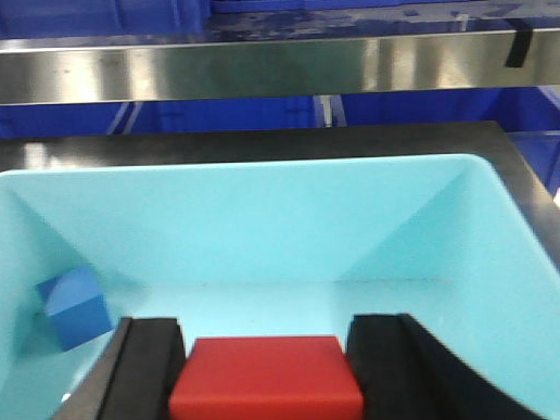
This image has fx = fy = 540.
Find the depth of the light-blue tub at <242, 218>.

I'd say 369 mm.

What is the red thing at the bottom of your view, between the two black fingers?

A red block

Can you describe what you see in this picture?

A red block sits between two black gripper fingers over a light-blue container with a blue block inside, with metal bars and dark blue material behind it.

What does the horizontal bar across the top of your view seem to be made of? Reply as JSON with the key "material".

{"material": "metal"}

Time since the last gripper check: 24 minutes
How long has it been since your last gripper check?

It has been 24 minutes since my last gripper check.

